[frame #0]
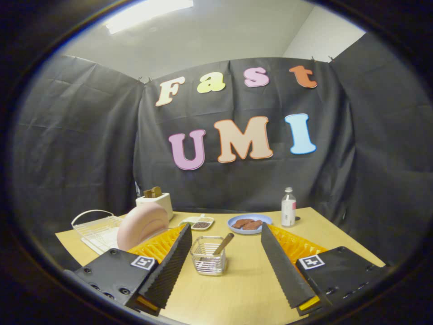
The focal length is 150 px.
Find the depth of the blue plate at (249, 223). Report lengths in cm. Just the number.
57.3

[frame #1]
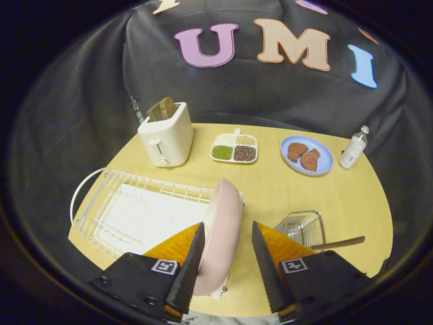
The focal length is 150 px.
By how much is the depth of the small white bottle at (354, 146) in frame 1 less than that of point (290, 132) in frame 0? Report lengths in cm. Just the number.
50.5

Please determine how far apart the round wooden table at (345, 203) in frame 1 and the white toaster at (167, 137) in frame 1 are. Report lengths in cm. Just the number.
57.9

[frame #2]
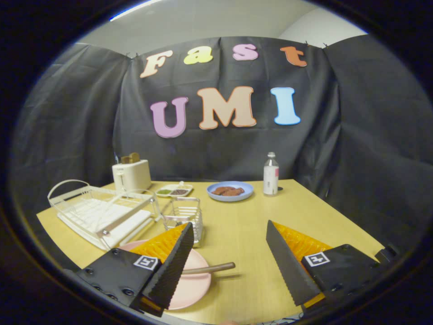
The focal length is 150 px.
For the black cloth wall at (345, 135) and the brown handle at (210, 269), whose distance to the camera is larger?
black cloth wall

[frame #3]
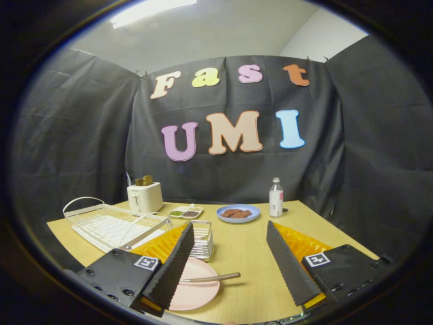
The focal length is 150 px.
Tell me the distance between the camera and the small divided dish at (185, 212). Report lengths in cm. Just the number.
67.3

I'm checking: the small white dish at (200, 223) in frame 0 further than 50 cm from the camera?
Yes

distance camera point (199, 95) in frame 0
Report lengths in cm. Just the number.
103.7

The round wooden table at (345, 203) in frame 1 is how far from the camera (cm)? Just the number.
29.4

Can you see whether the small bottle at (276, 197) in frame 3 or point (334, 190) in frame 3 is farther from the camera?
point (334, 190) in frame 3

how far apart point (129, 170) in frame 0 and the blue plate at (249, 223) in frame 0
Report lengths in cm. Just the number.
105.3

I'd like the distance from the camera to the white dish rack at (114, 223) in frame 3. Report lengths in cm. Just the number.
47.1

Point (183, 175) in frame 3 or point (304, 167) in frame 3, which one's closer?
point (304, 167) in frame 3

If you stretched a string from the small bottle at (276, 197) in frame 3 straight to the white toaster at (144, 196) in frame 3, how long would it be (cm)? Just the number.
59.5

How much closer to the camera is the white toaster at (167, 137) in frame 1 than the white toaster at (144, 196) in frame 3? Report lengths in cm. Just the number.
21.8

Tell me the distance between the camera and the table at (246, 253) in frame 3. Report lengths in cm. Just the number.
32.3

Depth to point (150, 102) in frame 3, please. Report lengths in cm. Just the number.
111.6

